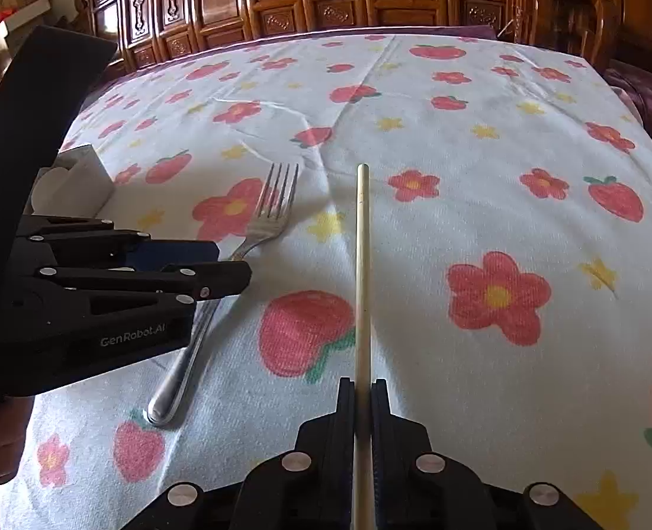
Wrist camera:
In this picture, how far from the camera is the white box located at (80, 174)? Estimated at 0.27 m.
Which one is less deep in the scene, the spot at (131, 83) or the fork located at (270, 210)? Should be the fork located at (270, 210).
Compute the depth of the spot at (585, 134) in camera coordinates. Maybe 0.26 m.
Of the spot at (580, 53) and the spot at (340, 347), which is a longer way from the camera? The farther one is the spot at (580, 53).
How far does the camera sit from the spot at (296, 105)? Its depth is about 0.35 m.
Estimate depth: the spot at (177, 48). Depth: 1.27 m.
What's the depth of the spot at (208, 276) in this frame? The camera is 0.16 m from the spot at (208, 276).
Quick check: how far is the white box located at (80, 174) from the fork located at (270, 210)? Just about 0.20 m.
